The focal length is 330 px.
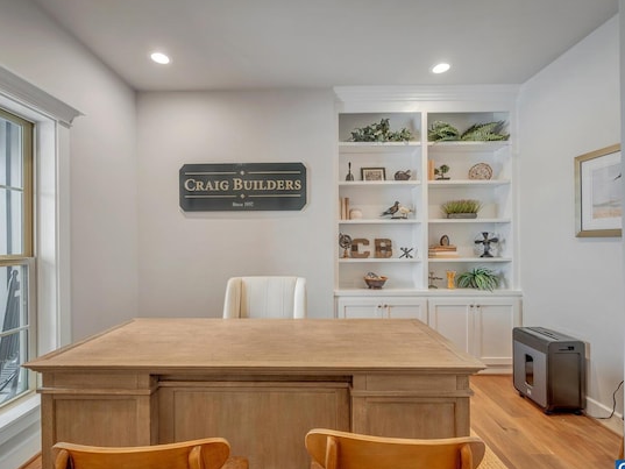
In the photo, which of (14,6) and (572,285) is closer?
(14,6)

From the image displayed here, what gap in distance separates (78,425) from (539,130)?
3774 millimetres

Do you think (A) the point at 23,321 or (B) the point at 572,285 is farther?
(B) the point at 572,285

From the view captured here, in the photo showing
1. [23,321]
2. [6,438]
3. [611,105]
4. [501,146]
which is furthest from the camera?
[501,146]

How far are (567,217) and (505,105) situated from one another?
4.18 ft

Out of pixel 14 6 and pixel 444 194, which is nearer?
pixel 14 6

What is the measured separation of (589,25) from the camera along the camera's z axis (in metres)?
2.36

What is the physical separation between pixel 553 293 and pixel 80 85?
13.3 ft

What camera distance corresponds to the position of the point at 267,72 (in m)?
2.87

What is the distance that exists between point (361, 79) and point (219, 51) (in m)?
1.28

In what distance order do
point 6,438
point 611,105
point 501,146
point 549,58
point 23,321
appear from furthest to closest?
point 501,146 > point 549,58 > point 611,105 > point 23,321 > point 6,438

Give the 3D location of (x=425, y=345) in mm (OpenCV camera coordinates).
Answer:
(464, 459, 1382)

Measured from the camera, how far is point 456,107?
3.29 m

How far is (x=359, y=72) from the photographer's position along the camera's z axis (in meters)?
2.92

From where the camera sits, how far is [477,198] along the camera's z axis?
3585 millimetres

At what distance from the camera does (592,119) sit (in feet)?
8.14

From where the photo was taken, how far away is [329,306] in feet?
10.2

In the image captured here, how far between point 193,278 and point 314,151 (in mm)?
1701

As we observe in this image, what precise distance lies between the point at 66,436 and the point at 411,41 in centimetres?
299

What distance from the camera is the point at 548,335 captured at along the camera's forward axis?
2587 mm

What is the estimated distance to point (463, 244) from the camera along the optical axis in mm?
3576

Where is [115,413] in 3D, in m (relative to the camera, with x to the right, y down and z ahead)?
(-0.70, 0.64, 1.13)

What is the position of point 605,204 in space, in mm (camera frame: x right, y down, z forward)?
(2029, -209, 2384)
